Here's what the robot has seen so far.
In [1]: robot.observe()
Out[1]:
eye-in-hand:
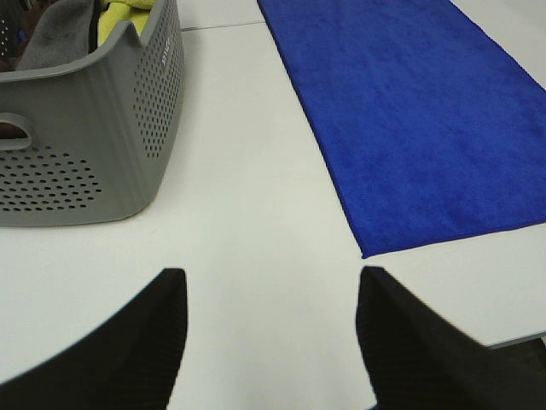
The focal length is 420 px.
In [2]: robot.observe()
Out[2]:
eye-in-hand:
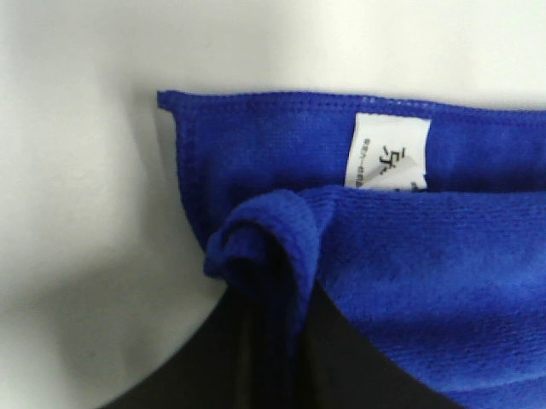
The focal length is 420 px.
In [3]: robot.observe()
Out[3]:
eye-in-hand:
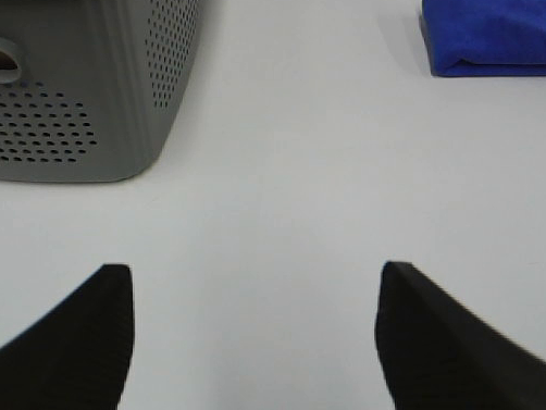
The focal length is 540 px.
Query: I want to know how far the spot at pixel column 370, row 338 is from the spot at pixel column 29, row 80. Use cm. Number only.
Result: 28.8
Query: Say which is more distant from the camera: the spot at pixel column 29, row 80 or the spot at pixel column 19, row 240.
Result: spot at pixel column 19, row 240
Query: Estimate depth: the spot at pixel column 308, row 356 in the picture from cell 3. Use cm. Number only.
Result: 37.1
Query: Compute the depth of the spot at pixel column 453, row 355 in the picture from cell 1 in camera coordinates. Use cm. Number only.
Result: 7.5
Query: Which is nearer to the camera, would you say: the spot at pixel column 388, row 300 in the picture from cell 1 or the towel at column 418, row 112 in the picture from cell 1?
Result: spot at pixel column 388, row 300 in the picture from cell 1
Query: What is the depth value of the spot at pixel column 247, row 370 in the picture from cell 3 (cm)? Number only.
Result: 36.4
